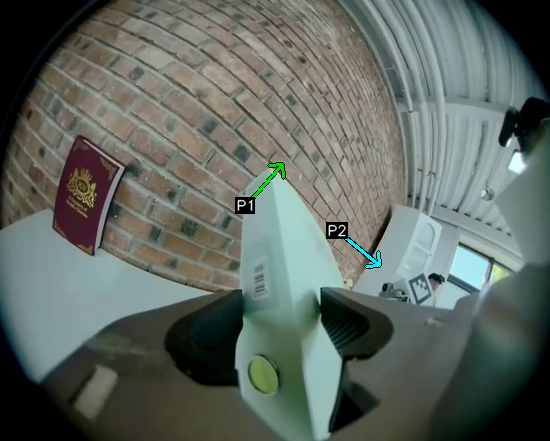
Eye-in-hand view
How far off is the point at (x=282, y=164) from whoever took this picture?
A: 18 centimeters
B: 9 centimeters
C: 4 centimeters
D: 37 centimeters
D: 37 centimeters
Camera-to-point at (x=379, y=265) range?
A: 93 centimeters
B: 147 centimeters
A: 93 centimeters
